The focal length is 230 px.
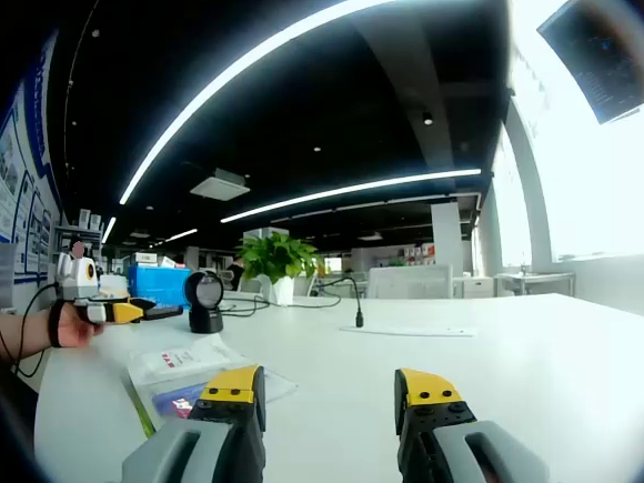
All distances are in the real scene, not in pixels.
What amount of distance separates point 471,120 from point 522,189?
1.15 m

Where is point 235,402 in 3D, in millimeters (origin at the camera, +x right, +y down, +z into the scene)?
(-34, 60, 69)

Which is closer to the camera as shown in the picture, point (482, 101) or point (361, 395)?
point (361, 395)

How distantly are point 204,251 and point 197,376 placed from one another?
6.14 meters

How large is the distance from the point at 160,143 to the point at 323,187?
301.3cm

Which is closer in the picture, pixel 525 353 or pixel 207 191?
pixel 525 353

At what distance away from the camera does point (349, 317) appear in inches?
25.55

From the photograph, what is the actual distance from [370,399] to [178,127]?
3030mm

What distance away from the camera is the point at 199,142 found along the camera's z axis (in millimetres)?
2902

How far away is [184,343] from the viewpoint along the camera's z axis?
349 millimetres

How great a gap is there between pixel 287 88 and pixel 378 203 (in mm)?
3316

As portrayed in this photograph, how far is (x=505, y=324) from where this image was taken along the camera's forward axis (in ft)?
1.19

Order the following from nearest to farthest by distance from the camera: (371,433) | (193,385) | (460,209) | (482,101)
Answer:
1. (371,433)
2. (193,385)
3. (482,101)
4. (460,209)

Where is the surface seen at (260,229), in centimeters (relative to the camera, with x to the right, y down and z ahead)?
(-154.0, -31.5, 575.4)

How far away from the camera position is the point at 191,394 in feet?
0.51

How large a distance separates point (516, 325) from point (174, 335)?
713 millimetres

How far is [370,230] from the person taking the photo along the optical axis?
536.6cm

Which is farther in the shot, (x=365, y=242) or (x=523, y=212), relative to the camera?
(x=365, y=242)

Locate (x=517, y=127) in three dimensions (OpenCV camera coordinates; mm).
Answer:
(1986, -1256, 1587)

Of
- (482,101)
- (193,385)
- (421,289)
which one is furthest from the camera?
(482,101)

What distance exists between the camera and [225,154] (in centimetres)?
330.6

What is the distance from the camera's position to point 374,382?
0.23 m

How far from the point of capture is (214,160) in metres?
3.41
